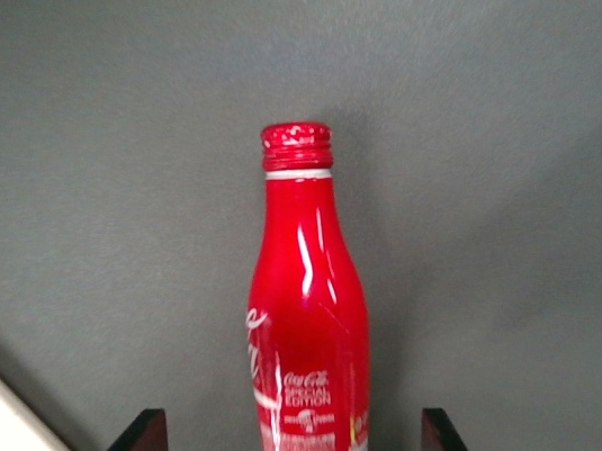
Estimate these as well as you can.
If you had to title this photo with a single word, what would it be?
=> Bottle
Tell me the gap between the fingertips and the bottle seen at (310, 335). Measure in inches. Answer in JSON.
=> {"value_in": 1.2}
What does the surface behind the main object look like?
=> It is a plain grey surface with a fine, slightly grainy texture.
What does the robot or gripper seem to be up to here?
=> It seems to be lining up its open jaws to grab a bottle.
